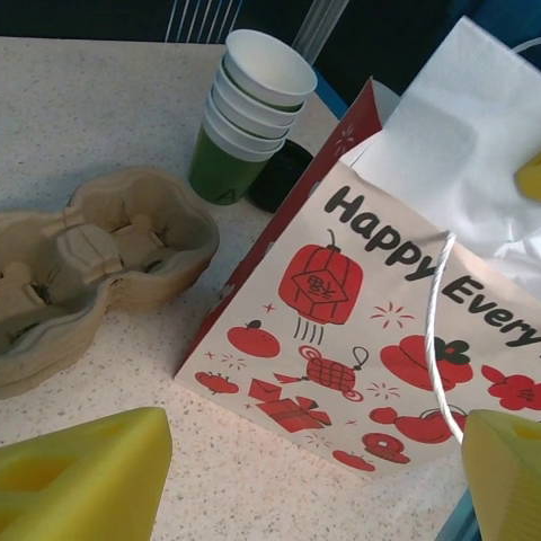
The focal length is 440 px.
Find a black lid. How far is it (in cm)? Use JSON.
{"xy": [278, 177], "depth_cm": 52.1}
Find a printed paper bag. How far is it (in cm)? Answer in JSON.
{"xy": [313, 352], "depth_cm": 29.4}
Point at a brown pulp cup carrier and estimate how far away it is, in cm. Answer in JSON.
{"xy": [37, 276], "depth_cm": 31.0}
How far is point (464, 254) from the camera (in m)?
0.210
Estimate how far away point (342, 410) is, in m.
0.335
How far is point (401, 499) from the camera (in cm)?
41.9
